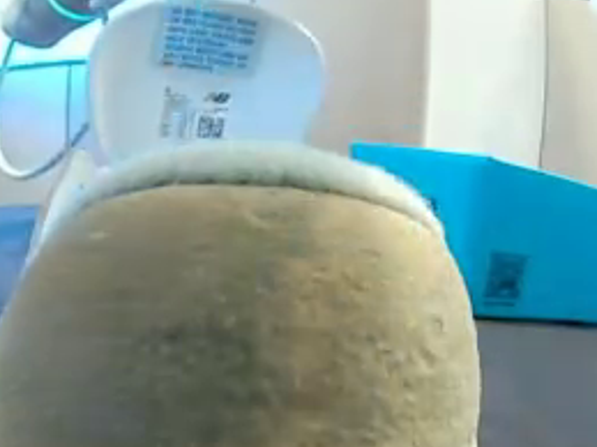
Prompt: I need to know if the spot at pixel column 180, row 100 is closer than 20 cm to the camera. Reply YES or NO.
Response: YES

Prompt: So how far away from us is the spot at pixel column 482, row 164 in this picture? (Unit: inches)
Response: 15.8 in

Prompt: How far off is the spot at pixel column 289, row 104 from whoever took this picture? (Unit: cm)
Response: 15.5 cm

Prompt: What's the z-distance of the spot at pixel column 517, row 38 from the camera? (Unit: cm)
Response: 189.0 cm

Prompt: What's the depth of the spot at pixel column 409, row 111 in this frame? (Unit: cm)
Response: 173.3 cm

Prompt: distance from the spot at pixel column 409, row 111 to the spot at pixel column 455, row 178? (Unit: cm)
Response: 136.8 cm

